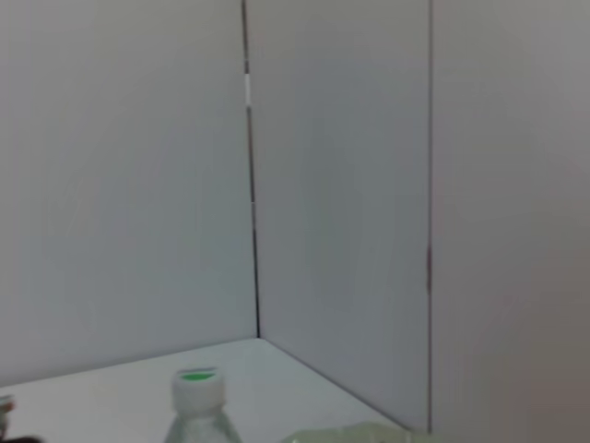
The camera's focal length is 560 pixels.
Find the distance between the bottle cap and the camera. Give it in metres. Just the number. 0.328
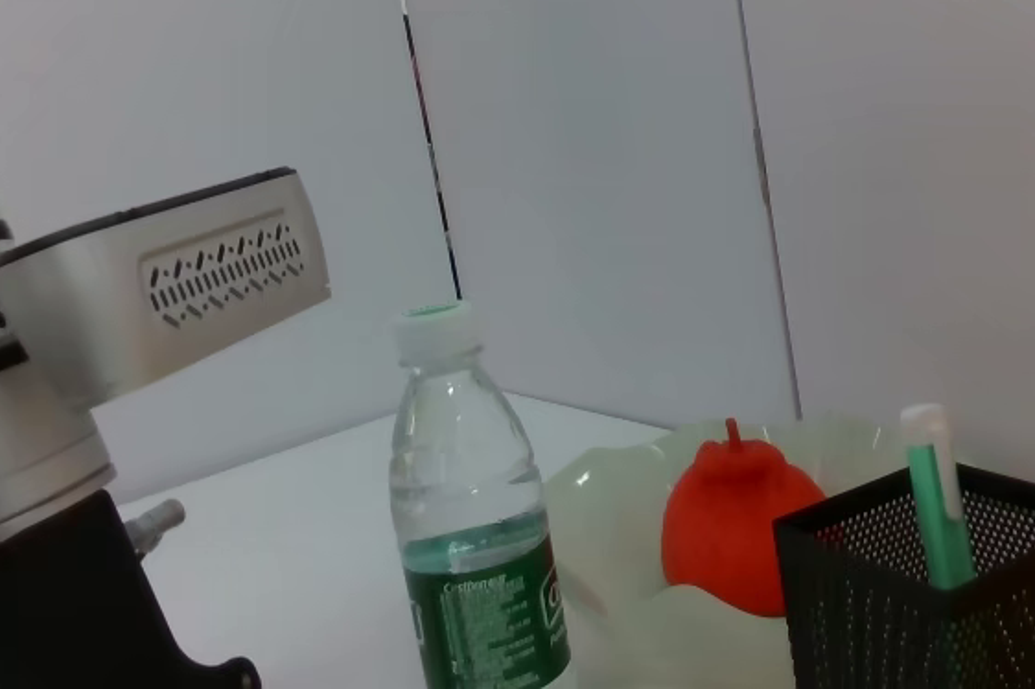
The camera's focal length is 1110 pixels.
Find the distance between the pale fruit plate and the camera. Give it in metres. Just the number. 0.452
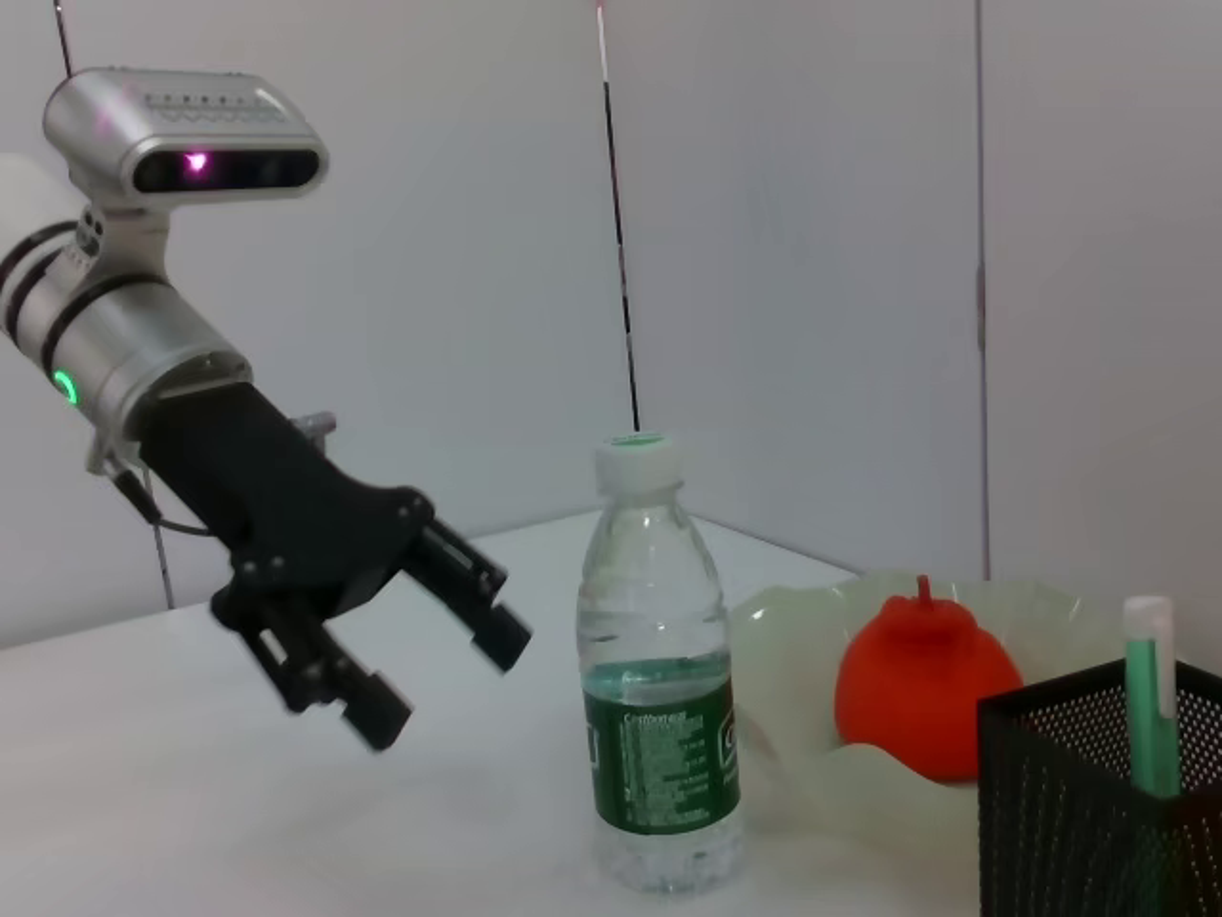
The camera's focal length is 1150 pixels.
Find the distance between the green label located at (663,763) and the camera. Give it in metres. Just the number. 0.434
